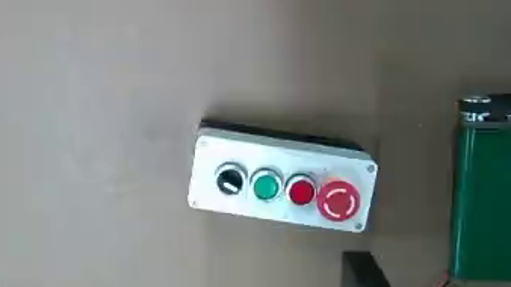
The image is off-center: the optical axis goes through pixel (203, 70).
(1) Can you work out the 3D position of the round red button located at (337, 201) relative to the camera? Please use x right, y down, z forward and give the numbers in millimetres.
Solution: (121, 118, 527)
